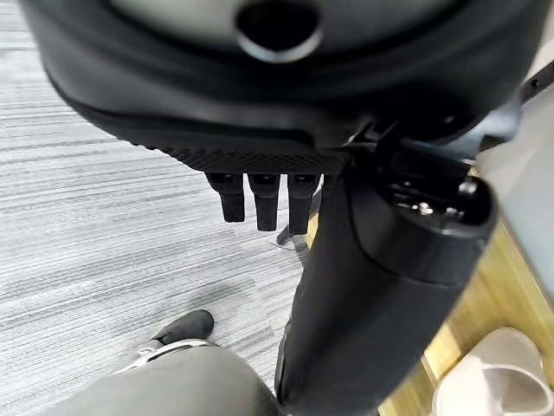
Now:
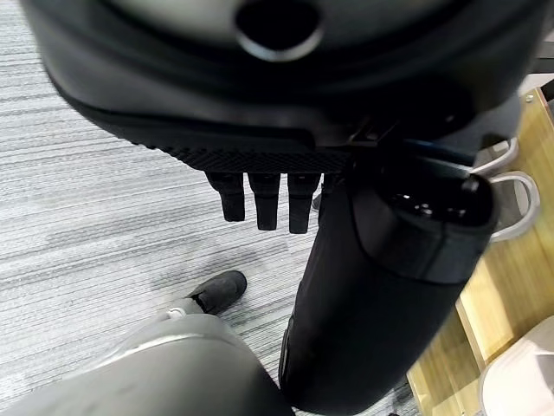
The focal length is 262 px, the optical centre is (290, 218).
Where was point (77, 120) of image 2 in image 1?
[43, 170]
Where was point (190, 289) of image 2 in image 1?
[153, 333]
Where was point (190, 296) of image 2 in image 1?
[155, 339]
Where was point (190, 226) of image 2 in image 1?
[154, 268]
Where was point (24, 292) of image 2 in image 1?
out of view
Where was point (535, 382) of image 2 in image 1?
[484, 395]
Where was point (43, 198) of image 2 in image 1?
[2, 248]
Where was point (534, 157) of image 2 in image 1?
hidden
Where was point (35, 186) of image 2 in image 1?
out of view
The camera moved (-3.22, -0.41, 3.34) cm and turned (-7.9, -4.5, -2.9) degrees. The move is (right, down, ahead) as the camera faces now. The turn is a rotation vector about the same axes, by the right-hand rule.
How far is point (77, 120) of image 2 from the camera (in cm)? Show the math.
Match in image 1: (43, 170)
Lens distortion: small
Without the rotation = (43, 170) rotated by (7.9, 4.5, 2.9) degrees = (75, 124)
Disparity in y = 124 - 120 = 4 px, too small to triangulate
Depth by eye: about 49.8 cm
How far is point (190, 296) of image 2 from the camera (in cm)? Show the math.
Match in image 1: (155, 339)
Lens distortion: small
Without the rotation = (155, 339) rotated by (7.9, 4.5, 2.9) degrees = (181, 288)
Disparity in x = 181 - 190 = -9 px, too small to triangulate
Depth by eye: about 48.7 cm
